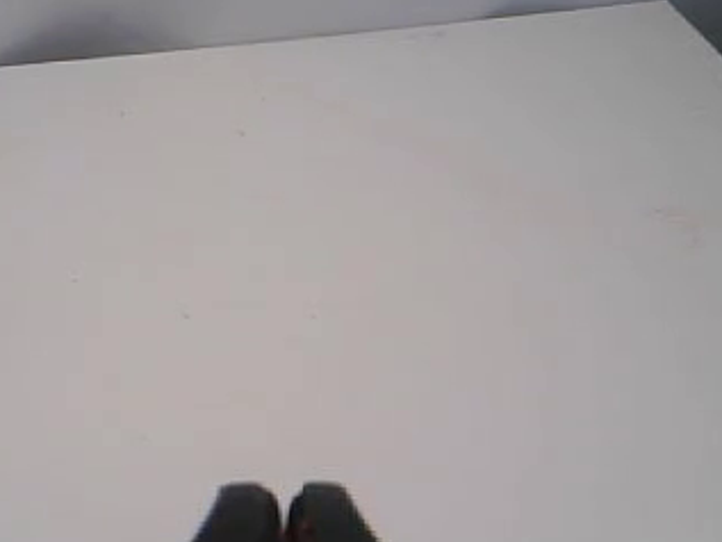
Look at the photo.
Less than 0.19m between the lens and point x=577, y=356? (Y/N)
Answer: N
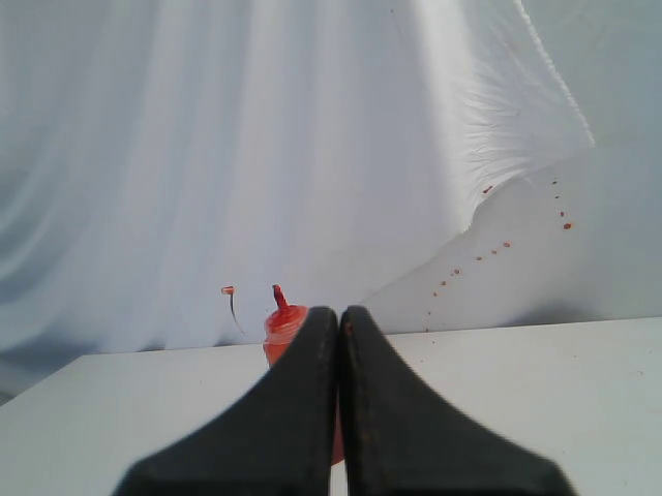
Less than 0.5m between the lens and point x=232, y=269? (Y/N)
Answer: N
